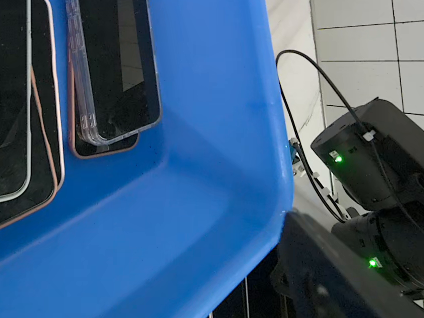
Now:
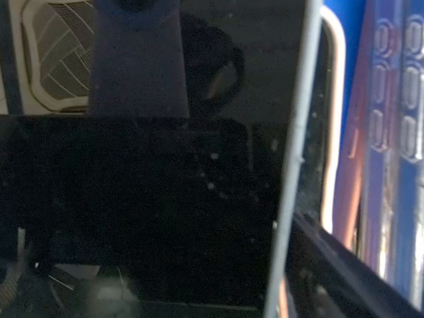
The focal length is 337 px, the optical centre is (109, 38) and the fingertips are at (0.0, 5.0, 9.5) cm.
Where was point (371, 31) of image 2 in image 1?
[65, 7]
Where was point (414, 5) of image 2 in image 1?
out of view
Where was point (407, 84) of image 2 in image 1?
[75, 22]
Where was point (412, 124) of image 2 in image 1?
[78, 36]
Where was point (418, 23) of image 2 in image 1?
out of view
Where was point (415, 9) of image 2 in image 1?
out of view
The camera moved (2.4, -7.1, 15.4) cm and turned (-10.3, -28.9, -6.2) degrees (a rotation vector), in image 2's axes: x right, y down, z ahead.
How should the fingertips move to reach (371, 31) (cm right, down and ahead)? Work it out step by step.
Match in image 1: (65, 7)
Lens distortion: small
Without the rotation = (65, 7) rotated by (10.3, 28.9, 6.2) degrees = (251, -57)
Disparity in x = 251 - 371 = -120 px
Pixels from centre = 251 - 109 = 142 px
Depth = (focal length * move right - pixels from centre * move ahead) / disparity = (337 * 2.4 - 142 * 15.4) / (-120) = (808.8 - 2186.8) / (-120) = -1378 / (-120) = 11.5 cm
Right of the camera = (x - centre x) * depth / focal length = (371 - 109) * 11.5 / 337 = 8.9 cm
Down from the camera = (y - centre y) * depth / focal length = (31 - 38) * 11.5 / 337 = -0.2 cm
From the fingertips = (right, down, depth) - fingertips = (8.9, -0.2, 11.5) - (0.0, 5.0, 9.5) = (8.9, -5.2, 2.0) cm
Would closing now pinch that exact spot? no
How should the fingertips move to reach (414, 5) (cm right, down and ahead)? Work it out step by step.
Match in image 1: out of view, so can't triangulate
Depth: about 9.9 cm
Right of the camera = (x - centre x) * depth / focal length = (414 - 109) * 9.9 / 337 = 9.0 cm
Down from the camera = (y - centre y) * depth / focal length = (5 - 38) * 9.9 / 337 = -1.0 cm
From the fingertips = (right, down, depth) - fingertips = (9.0, -1.0, 9.9) - (0.0, 5.0, 9.5) = (9.0, -6.0, 0.4) cm
Would closing now pinch that exact spot? no
